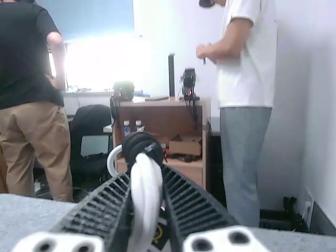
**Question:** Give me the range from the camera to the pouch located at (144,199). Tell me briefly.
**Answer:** The pouch located at (144,199) is at a depth of 0.106 meters.

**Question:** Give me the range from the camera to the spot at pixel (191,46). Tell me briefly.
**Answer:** The spot at pixel (191,46) is at a depth of 1.786 meters.

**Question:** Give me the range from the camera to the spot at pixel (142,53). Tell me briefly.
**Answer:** The spot at pixel (142,53) is at a depth of 1.947 meters.

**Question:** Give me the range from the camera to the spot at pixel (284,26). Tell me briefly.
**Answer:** The spot at pixel (284,26) is at a depth of 1.374 meters.

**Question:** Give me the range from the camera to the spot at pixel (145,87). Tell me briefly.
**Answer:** The spot at pixel (145,87) is at a depth of 1.999 meters.

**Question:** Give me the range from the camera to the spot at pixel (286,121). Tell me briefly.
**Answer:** The spot at pixel (286,121) is at a depth of 1.483 meters.

